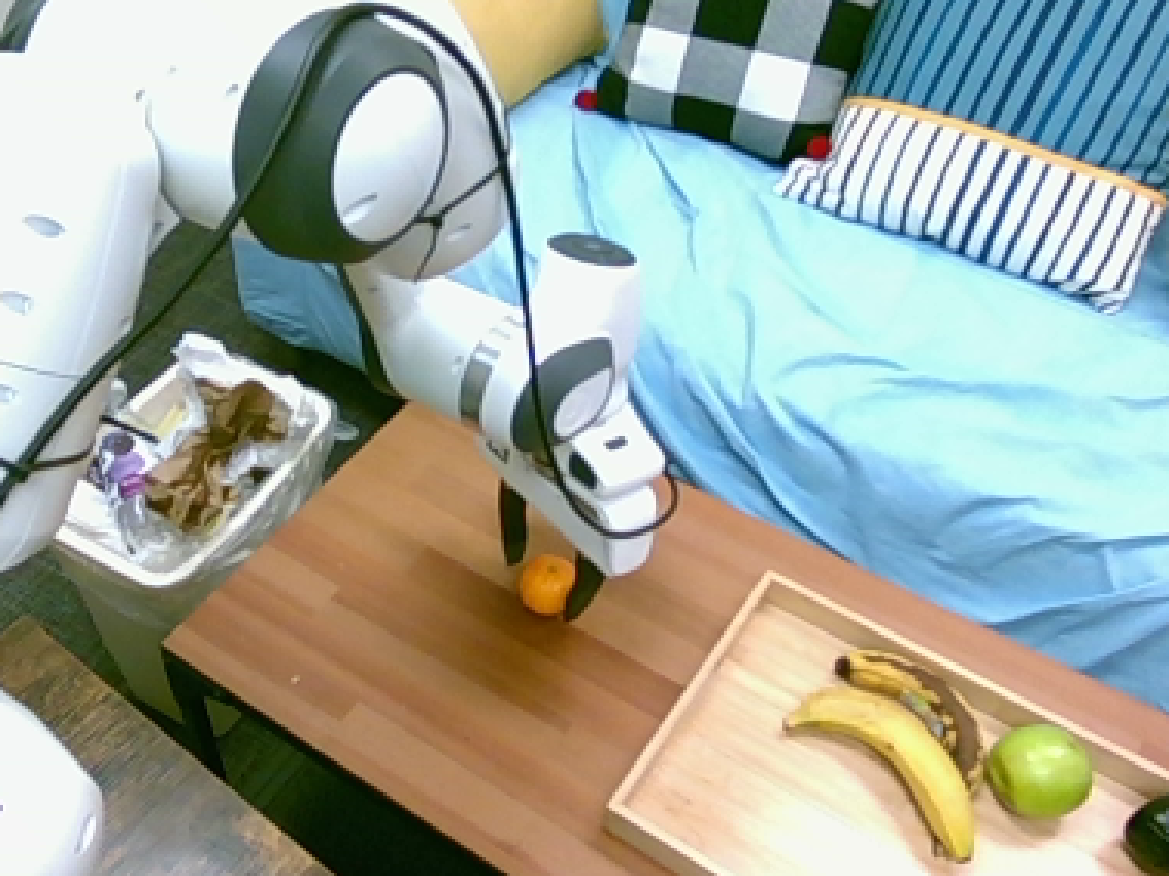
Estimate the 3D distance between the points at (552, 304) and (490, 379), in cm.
7.3
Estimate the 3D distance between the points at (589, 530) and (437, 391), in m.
0.203
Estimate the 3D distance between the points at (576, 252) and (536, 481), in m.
0.230
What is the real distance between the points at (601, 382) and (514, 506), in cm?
25.5
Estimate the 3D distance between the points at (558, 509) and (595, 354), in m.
0.200
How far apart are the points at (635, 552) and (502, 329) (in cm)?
23.4
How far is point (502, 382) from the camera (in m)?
0.876
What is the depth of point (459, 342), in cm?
89.5
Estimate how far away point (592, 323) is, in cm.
89.9
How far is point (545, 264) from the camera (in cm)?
92.4
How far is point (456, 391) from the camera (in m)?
0.897
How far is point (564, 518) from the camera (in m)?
1.050
